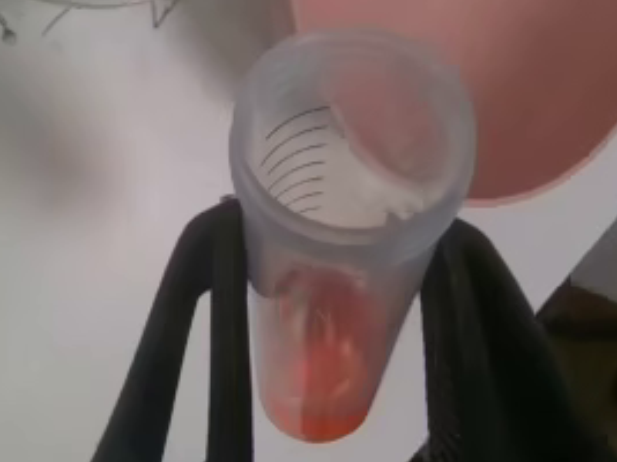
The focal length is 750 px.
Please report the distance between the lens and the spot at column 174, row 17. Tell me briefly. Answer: The spot at column 174, row 17 appears at a camera distance of 26.6cm.
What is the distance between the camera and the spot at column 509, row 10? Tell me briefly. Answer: The spot at column 509, row 10 sits 30.3cm from the camera.
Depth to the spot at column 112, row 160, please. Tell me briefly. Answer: The spot at column 112, row 160 sits 26.8cm from the camera.
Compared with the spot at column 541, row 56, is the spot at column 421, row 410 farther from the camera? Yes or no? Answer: yes
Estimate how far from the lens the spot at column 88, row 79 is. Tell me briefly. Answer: The estimated depth of the spot at column 88, row 79 from the camera is 25.9cm.
